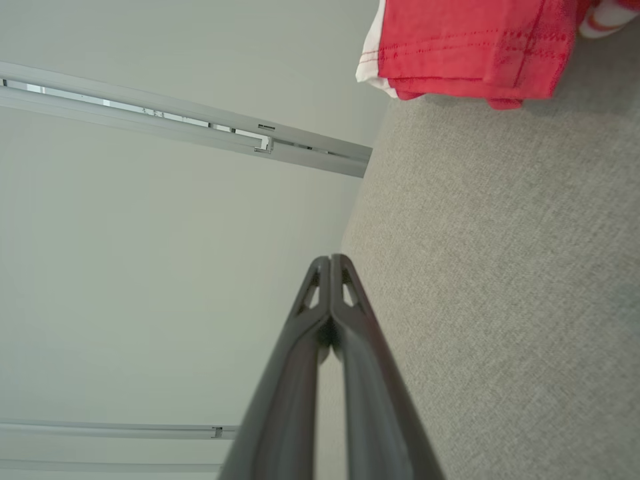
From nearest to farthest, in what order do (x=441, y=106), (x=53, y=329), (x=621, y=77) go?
(x=621, y=77)
(x=441, y=106)
(x=53, y=329)

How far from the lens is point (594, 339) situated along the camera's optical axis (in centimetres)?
12.3

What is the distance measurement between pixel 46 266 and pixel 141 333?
282mm

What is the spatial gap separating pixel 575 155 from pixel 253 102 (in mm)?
627

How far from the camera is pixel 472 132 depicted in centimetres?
20.7

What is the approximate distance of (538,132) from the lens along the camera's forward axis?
159mm

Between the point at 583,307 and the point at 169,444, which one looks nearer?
the point at 583,307

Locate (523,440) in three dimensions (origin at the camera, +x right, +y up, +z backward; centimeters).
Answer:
(9.1, -9.0, -14.4)

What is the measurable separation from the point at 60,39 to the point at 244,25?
0.329m

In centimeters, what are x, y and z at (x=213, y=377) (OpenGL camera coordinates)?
(-33.0, -42.9, -101.7)

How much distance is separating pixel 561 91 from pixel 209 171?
666 mm

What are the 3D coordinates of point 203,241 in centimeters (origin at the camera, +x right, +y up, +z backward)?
(-28.0, -0.5, -78.6)

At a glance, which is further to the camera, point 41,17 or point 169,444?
point 169,444

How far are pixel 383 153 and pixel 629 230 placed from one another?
26.0 centimetres

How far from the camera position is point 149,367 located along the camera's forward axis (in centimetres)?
95.0

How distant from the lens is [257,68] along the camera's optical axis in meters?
0.634

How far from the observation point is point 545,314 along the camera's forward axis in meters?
0.143

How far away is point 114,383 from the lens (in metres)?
0.959

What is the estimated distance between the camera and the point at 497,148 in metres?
0.185

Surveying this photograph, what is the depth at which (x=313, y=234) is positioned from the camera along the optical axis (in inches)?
32.44

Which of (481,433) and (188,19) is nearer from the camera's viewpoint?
(481,433)

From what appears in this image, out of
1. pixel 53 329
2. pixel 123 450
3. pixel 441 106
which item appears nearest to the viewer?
pixel 441 106

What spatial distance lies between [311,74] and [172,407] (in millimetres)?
1072
